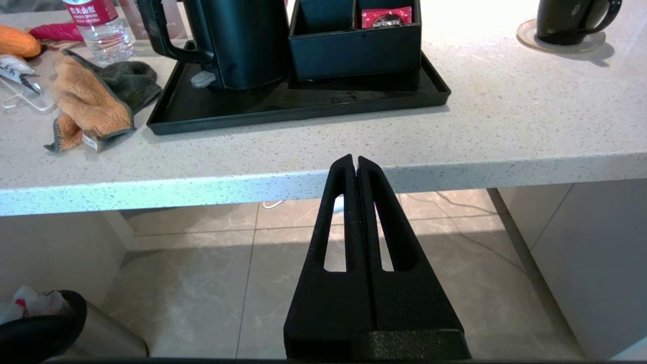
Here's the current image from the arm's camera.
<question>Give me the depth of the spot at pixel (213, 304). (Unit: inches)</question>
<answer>49.9in</answer>
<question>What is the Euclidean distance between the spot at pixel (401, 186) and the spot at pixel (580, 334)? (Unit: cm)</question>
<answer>105.2cm</answer>
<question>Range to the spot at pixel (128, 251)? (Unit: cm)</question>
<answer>146.5cm</answer>
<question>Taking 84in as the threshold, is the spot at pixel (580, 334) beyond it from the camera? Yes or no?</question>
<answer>no</answer>
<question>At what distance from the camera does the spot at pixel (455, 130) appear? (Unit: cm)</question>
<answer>38.5cm</answer>
